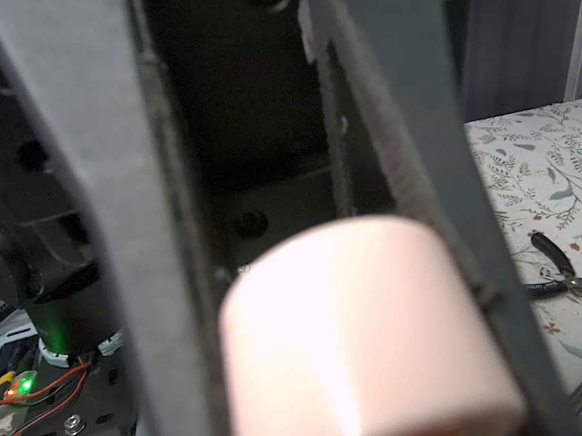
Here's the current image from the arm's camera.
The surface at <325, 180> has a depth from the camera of 103 millimeters.
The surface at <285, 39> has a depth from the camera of 88 millimeters.
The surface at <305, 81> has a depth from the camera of 94 millimeters.
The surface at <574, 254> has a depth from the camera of 409 millimeters.
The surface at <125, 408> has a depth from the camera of 344 millimeters.
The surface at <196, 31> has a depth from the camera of 84 millimeters.
